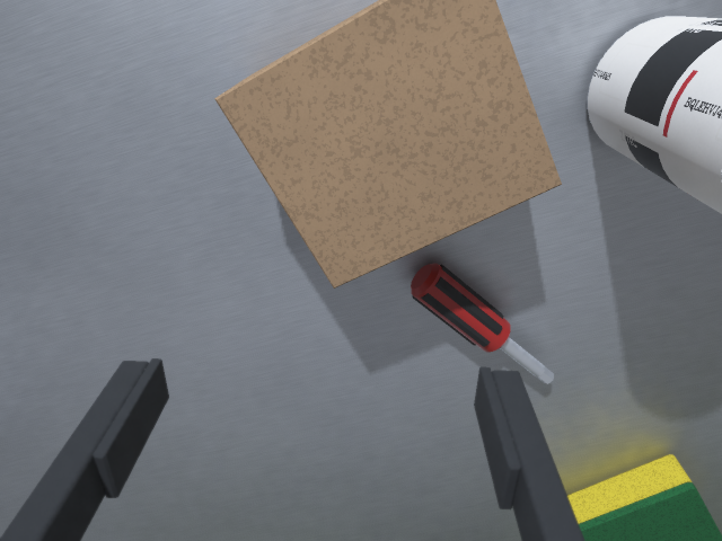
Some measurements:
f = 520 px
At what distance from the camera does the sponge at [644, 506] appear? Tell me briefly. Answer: In this image, the depth of the sponge at [644, 506] is roughly 36.4 cm.
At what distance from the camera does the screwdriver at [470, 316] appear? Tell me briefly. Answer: In this image, the depth of the screwdriver at [470, 316] is roughly 30.1 cm.
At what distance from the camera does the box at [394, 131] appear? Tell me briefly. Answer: In this image, the depth of the box at [394, 131] is roughly 20.7 cm.
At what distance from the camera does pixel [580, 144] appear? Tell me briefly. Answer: In this image, the depth of pixel [580, 144] is roughly 27.8 cm.
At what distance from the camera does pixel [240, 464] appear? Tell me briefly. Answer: In this image, the depth of pixel [240, 464] is roughly 39.2 cm.
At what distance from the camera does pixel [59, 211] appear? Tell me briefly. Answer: In this image, the depth of pixel [59, 211] is roughly 29.8 cm.
